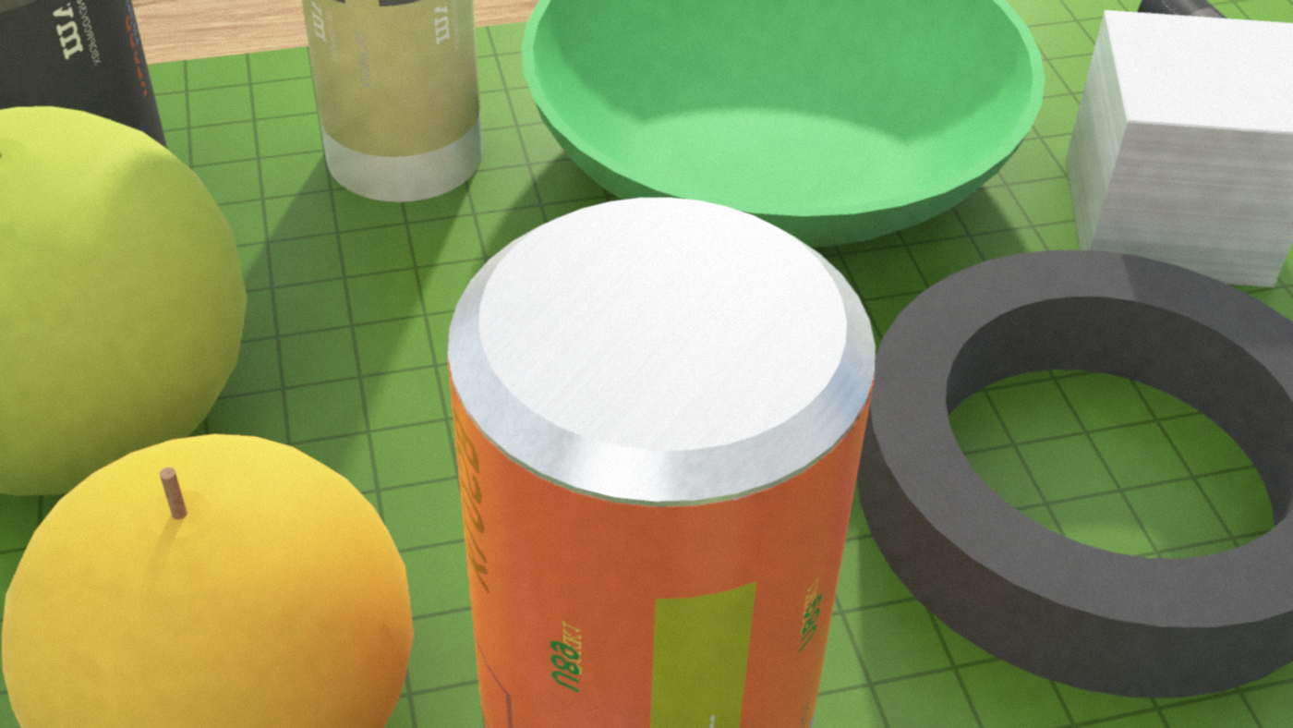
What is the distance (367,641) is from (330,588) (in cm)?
1.2

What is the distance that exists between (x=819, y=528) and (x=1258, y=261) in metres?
0.245

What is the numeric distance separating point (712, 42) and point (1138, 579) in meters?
0.221

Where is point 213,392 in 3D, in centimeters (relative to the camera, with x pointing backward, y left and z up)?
(-32.8, 9.1, -0.6)

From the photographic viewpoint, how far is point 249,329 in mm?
380

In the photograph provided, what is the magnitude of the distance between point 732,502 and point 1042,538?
149 mm

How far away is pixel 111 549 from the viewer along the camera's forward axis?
0.252 metres

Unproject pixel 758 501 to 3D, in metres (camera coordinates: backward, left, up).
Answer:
(-0.179, -0.013, -0.016)

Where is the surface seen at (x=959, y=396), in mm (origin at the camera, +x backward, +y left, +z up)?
(-364, -73, -8)

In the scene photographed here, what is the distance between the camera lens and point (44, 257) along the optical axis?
0.293 meters

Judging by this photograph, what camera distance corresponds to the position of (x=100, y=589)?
24.8cm

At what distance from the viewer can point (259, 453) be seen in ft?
0.892

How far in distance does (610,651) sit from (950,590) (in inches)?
5.35

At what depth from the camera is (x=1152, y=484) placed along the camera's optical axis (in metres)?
0.351

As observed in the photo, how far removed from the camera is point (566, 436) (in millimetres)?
177

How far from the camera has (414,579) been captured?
328mm

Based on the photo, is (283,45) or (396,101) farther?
(283,45)

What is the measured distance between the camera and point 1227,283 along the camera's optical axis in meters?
0.399

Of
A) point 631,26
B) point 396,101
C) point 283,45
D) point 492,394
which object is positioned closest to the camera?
point 492,394

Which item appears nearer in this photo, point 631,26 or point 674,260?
point 674,260

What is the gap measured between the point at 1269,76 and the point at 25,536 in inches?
12.14

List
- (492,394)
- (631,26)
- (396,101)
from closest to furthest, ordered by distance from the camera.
(492,394), (396,101), (631,26)
